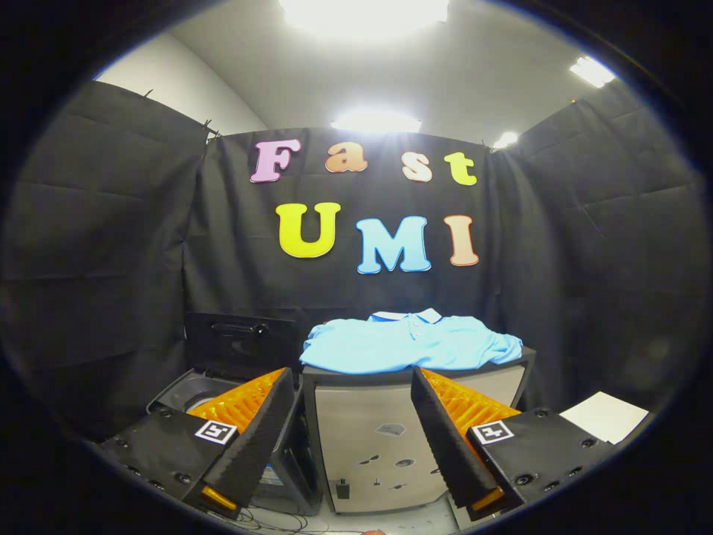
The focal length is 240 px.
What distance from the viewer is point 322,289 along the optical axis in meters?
1.139

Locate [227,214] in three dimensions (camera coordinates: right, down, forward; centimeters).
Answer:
(-65.2, -31.5, 108.7)

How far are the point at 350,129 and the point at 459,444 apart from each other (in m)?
1.577

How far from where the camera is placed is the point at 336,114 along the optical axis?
2.197 m

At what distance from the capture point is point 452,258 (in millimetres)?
1136

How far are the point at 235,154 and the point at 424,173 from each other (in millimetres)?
1078

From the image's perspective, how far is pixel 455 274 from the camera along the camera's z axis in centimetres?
112.7

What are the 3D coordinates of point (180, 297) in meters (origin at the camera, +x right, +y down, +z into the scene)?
(-0.840, 0.153, 0.933)

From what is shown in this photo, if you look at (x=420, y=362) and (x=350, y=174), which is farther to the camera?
(x=350, y=174)

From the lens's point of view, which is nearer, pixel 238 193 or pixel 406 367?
pixel 406 367

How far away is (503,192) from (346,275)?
1.035 m

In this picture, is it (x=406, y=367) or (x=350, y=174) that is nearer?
(x=406, y=367)

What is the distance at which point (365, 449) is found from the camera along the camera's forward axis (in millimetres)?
313

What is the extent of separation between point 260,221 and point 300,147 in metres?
0.546

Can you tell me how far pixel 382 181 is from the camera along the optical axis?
1.200 metres

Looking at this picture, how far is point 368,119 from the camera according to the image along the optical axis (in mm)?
2286

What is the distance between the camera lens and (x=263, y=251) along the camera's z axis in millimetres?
1125
